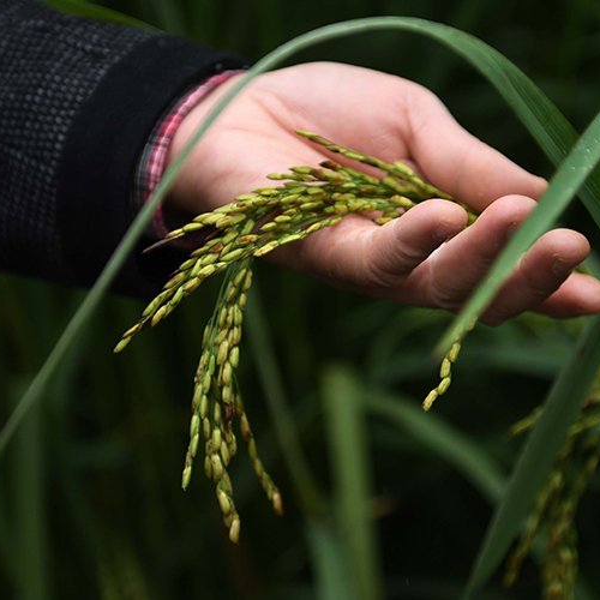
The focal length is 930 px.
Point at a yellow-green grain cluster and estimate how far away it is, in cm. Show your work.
Pixel: (233, 257)
Edges: (183, 484), (337, 145)
Size in pixels = sqrt((337 - 183)^2 + (484 - 145)^2) = 372 px
Physical size: about 14.5 cm
Depth = focal length * physical size / size in pixels = 930 * 14.5 / 372 = 36.2 cm
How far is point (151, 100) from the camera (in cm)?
49.9
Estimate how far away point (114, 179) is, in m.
0.49
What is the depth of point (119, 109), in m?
0.50
